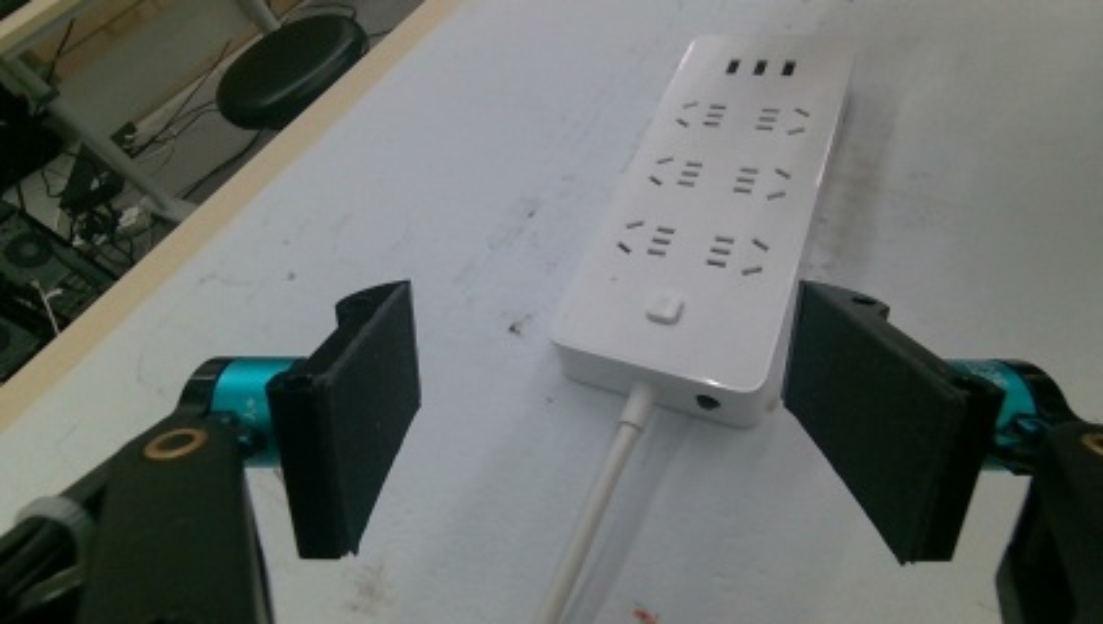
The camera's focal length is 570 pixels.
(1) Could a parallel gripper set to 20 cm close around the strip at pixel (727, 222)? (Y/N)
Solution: Y
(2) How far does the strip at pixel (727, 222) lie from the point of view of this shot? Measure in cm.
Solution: The strip at pixel (727, 222) has a depth from the camera of 24.1 cm.
